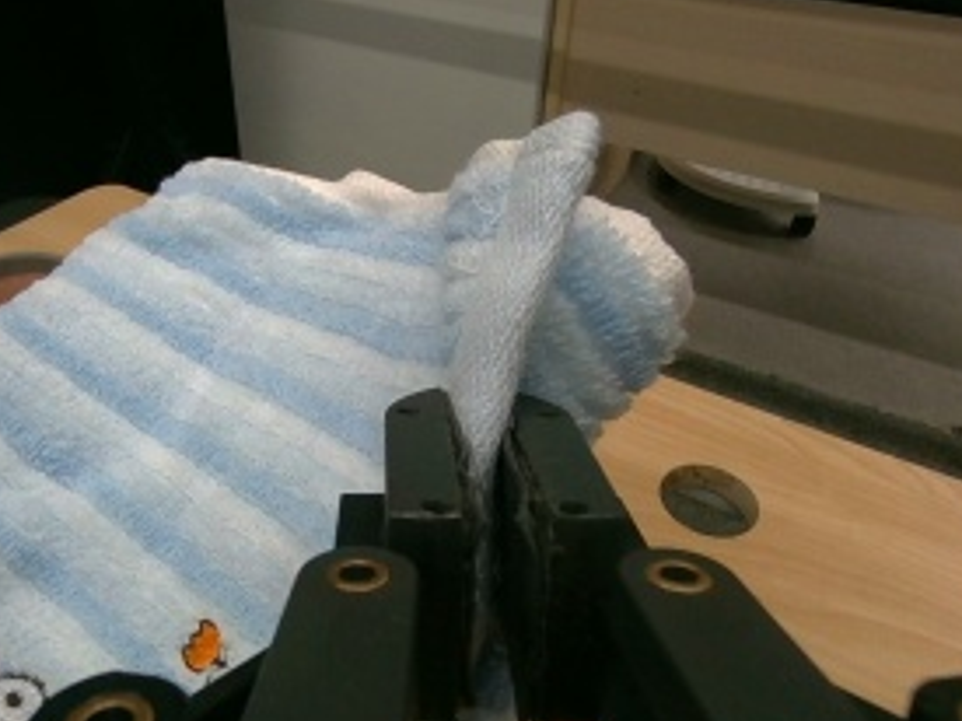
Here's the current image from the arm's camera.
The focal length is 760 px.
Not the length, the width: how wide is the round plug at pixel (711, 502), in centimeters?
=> Around 4.9 centimeters
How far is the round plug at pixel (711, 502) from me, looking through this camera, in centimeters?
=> Around 38.9 centimeters
